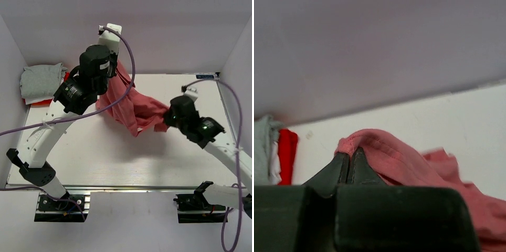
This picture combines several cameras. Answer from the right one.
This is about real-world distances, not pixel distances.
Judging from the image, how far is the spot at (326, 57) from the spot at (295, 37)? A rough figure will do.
9cm
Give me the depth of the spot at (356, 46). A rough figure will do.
54cm
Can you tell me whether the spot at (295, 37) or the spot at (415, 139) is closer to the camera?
the spot at (295, 37)
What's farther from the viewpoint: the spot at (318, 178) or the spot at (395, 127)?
the spot at (395, 127)
